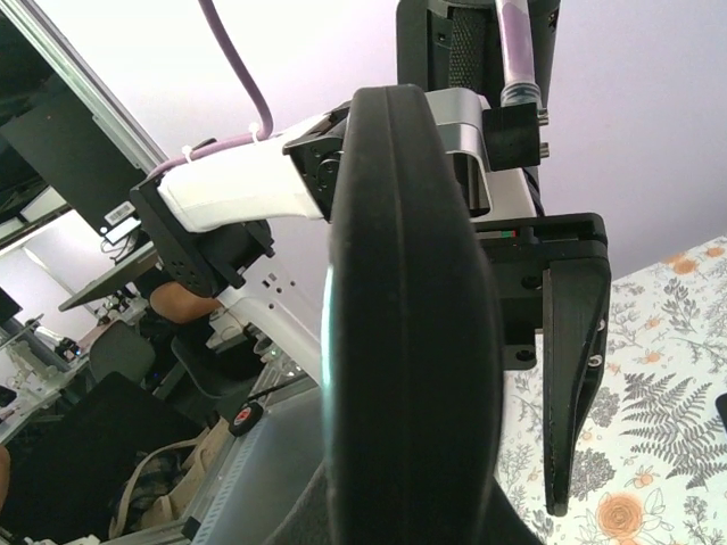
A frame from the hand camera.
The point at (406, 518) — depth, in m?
~0.053 metres.
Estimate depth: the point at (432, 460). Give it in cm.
~5.2 centimetres.
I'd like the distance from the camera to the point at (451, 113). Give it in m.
~0.139 metres.
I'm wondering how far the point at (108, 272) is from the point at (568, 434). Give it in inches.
~40.3 inches.
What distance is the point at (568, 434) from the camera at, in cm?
~14.4 centimetres.
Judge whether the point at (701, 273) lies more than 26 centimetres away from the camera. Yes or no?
Yes.
